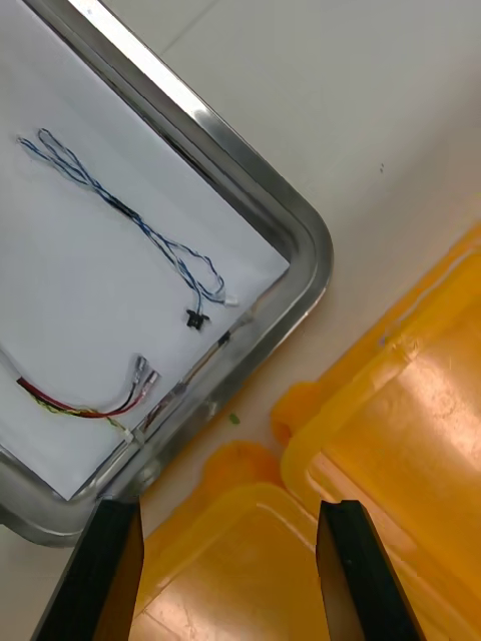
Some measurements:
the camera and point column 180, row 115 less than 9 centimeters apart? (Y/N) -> N
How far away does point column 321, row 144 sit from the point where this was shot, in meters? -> Roughly 0.247 meters from the viewpoint.
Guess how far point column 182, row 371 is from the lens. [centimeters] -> It's about 25.6 centimeters away.
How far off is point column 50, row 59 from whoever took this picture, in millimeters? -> 223 millimeters from the camera.
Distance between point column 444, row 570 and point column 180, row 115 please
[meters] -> About 0.357 meters apart.
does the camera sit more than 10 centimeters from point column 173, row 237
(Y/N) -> Y
